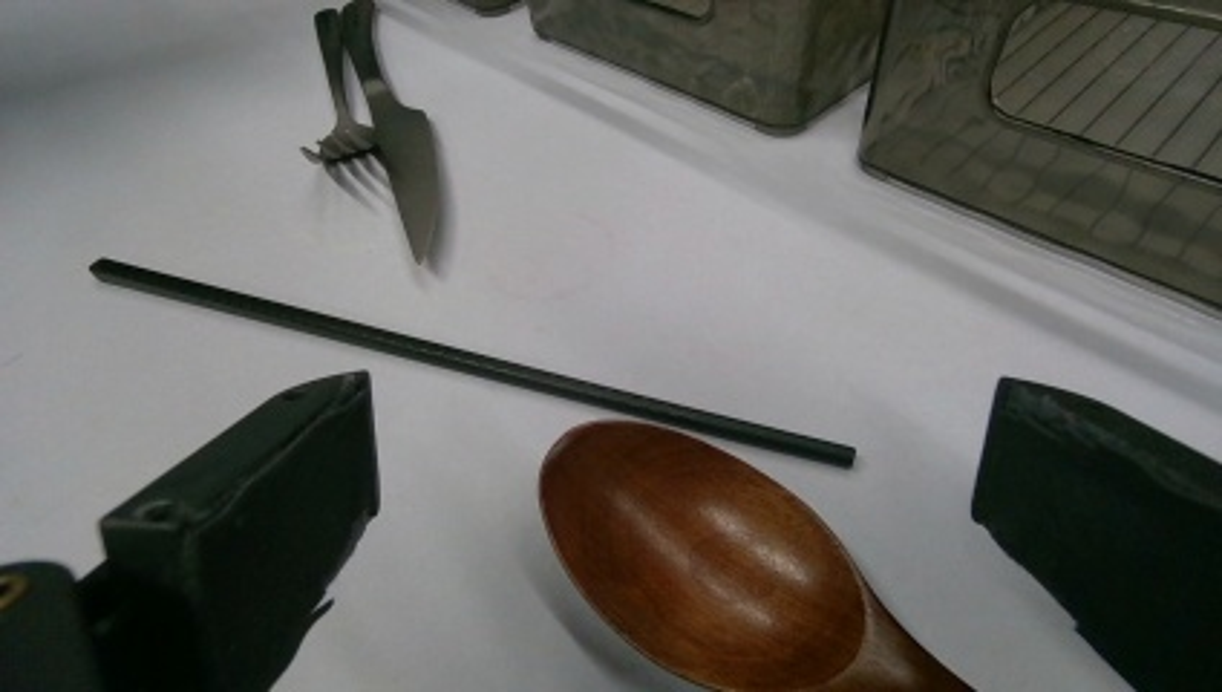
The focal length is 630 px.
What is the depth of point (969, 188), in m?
0.178
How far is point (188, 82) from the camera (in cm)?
30.4
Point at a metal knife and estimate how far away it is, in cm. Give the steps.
Location: (404, 151)
Edges: (376, 134), (429, 119)
Apparent size = √((429 − 376)² + (134 − 119)²) = 55 px
Real size ≈ 2.1 cm
Depth = focal length × real size / apparent size = 630 × 2.1 / 55 = 24.1 cm
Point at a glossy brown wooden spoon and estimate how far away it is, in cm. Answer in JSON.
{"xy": [707, 563], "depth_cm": 11.1}
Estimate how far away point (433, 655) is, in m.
0.119
